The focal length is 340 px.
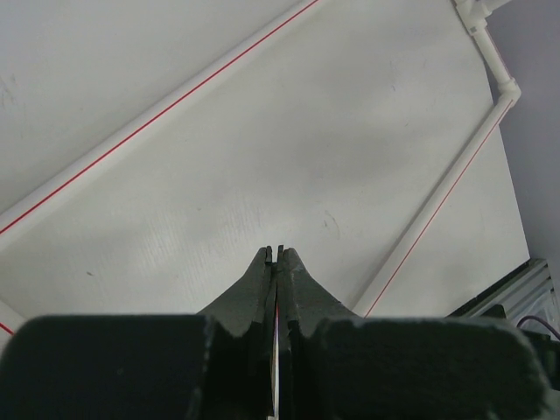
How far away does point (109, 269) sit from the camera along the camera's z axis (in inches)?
13.92

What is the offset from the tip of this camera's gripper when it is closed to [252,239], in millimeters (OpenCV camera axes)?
(-35, 13, 283)

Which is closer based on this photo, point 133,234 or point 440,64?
point 133,234

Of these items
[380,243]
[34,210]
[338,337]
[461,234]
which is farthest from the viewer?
[461,234]

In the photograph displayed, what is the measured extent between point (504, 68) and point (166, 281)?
0.752 metres

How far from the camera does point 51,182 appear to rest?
1.034ft

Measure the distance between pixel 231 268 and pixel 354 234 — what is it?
19.6 centimetres

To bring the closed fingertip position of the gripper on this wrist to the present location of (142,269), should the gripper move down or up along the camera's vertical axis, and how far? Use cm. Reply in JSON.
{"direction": "down", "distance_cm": 4.2}

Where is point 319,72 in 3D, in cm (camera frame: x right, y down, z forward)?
(5.5, -20.9, 50.0)

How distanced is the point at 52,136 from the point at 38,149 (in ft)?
0.061

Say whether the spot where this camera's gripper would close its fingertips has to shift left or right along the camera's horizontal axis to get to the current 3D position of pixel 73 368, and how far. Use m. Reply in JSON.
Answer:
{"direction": "left", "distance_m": 0.018}

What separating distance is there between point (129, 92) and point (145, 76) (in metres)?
0.027

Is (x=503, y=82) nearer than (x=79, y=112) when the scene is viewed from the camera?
No

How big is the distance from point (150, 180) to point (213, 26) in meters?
0.211

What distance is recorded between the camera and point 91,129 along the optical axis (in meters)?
0.353

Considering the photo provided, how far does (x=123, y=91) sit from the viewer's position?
1.218ft

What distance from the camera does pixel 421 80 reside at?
603 millimetres

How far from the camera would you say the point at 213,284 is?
0.405 m

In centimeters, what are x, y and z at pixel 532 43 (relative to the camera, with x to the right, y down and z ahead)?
(48.9, -33.6, 66.4)

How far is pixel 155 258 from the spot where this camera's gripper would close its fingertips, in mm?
266

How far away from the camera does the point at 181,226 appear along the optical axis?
0.392 meters

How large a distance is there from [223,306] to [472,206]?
677mm

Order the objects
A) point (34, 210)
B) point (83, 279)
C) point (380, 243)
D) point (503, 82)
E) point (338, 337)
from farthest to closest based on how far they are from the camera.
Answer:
point (503, 82)
point (380, 243)
point (83, 279)
point (34, 210)
point (338, 337)

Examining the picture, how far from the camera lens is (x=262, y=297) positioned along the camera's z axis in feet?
0.303

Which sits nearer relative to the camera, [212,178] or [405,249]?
[212,178]

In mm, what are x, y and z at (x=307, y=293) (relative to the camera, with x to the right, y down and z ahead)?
(7, 21, 93)

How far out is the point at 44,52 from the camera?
1.113ft
